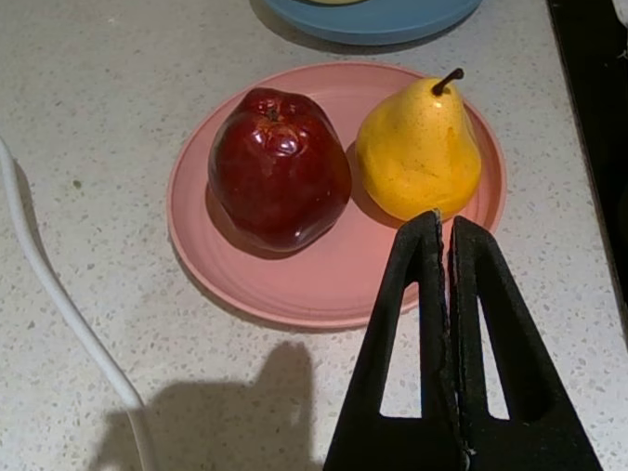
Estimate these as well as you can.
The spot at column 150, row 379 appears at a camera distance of 308 mm.
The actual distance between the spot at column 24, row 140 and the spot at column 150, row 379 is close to 201 mm.
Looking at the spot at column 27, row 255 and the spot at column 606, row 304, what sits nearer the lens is the spot at column 606, row 304.
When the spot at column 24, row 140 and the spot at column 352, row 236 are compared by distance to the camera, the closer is the spot at column 352, row 236.
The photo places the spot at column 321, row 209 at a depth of 303 mm.
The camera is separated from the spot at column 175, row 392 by 303 mm.
